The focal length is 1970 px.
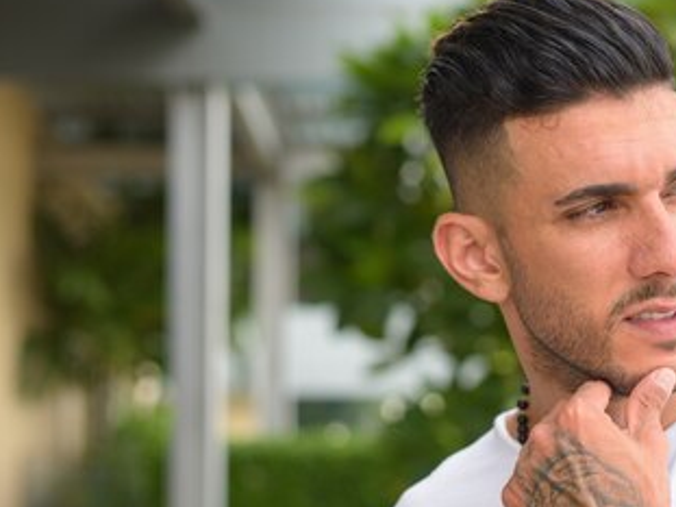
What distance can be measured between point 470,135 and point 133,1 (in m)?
6.43

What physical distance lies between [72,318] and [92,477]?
3.84ft

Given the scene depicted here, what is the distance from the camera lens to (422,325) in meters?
5.00

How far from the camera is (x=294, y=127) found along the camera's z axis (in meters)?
13.5

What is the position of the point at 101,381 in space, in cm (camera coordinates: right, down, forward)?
(-181, 98, 1509)

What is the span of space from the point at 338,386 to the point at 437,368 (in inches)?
198

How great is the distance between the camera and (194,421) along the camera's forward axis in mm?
8129

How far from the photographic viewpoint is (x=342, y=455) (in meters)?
13.4

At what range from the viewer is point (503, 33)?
1.48 meters

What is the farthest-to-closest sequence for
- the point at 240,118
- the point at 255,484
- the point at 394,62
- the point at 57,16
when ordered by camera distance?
the point at 255,484, the point at 240,118, the point at 57,16, the point at 394,62

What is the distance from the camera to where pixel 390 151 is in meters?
5.24

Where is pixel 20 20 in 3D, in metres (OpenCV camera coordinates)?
(-1.23, -0.90, 7.72)

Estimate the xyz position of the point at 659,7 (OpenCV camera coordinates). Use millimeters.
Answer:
(554, -423, 3400)

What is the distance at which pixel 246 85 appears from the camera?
315 inches

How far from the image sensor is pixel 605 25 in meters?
1.45

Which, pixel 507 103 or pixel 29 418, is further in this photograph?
pixel 29 418

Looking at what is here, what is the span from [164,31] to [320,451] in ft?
20.1

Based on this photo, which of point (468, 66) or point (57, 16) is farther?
point (57, 16)

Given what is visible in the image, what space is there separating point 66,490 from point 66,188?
2.41 meters

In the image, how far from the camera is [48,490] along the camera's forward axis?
579 inches

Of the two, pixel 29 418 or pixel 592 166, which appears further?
pixel 29 418

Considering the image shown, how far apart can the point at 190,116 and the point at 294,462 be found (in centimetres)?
573

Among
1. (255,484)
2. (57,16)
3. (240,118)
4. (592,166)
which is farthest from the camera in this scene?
(255,484)
